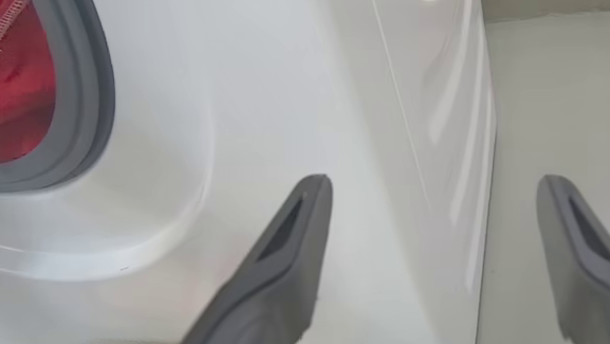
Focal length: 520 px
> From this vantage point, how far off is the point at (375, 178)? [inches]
Close to 11.3 inches.
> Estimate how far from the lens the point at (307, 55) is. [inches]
9.6 inches from the camera.
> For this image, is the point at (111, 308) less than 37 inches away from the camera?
yes
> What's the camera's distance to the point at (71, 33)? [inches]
Its depth is about 12.2 inches.
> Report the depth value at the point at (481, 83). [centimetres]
I'd estimate 65.4 centimetres.
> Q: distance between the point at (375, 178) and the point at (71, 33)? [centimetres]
About 18.5 centimetres apart.
